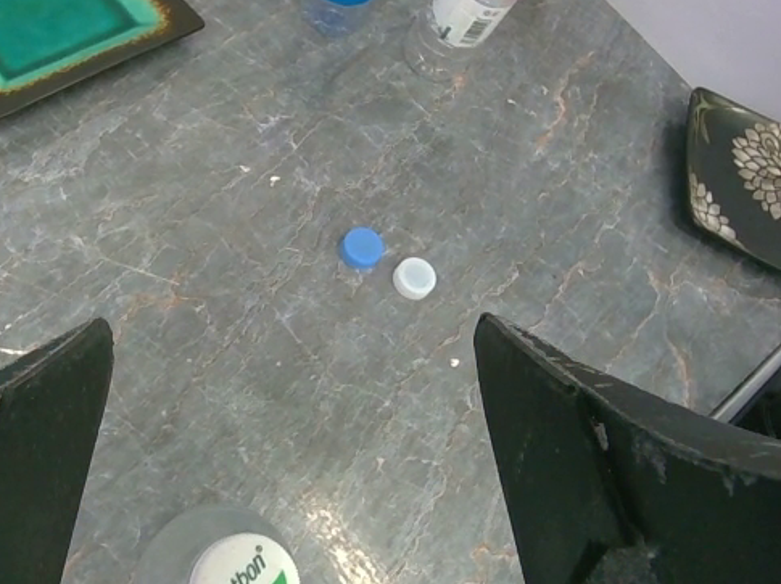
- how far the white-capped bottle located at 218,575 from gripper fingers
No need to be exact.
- 8 cm
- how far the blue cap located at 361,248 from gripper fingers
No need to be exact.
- 35 cm
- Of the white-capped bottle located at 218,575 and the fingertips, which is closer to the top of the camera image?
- the fingertips
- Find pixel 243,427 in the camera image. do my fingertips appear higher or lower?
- higher
